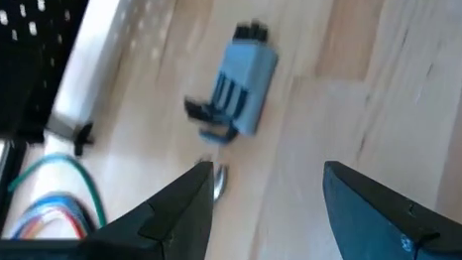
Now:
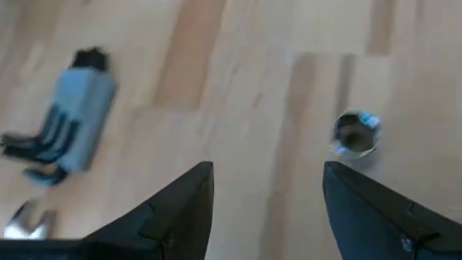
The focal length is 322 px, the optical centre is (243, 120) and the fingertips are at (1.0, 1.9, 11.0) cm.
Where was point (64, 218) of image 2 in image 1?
[237, 172]
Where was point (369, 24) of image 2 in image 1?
out of view
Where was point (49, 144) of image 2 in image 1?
[221, 109]
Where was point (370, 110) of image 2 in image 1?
out of view
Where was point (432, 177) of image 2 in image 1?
out of view
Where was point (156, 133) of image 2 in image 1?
[320, 100]
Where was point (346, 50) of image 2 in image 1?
out of view
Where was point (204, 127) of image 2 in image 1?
[372, 95]
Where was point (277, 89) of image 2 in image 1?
[456, 60]
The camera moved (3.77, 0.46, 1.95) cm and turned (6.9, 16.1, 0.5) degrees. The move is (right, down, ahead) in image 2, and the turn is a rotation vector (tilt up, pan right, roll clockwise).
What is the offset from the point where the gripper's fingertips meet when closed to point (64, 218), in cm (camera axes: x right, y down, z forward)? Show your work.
In image 1: (237, 172)
Lens distortion: small
With the camera's turn undone = (237, 172) rotated by (-6.9, -16.1, -0.5) degrees = (143, 217)
Shift in x = 143 - 64 = 79 px
Pixels from centre = 143 - 243 = -100 px
Depth = (focal length · move right - pixels from centre · move ahead) / shift = (322 · 3.77 - (-100) · 1.95) / 79 = (1213.94 - (-195)) / 79 = 1408.94 / 79 = 17.8 cm
Right of the camera = (x - centre x) · depth / focal length = (64 - 243) · 17.8 / 322 = -9.9 cm
Down from the camera = (y - centre y) · depth / focal length = (218 - 120) · 17.8 / 322 = 5.4 cm
Offset = (right, down, depth) - fingertips = (-9.9, 5.4, 17.8) - (1.0, 1.9, 11.0) = (-10.9, 3.5, 6.8) cm
Is that point where the fingertips would close? no
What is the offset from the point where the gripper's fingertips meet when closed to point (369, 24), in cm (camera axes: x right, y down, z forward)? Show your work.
In image 1: out of view, so can't triangulate
Estimated depth ≈ 14.7 cm
Right of the camera = (x - centre x) · depth / focal length = (369 - 243) · 14.7 / 322 = 5.8 cm
Down from the camera = (y - centre y) · depth / focal length = (24 - 120) · 14.7 / 322 = -4.4 cm
Offset = (right, down, depth) - fingertips = (5.8, -4.4, 14.7) - (1.0, 1.9, 11.0) = (4.8, -6.3, 3.7) cm
Is that point where the fingertips would close? no
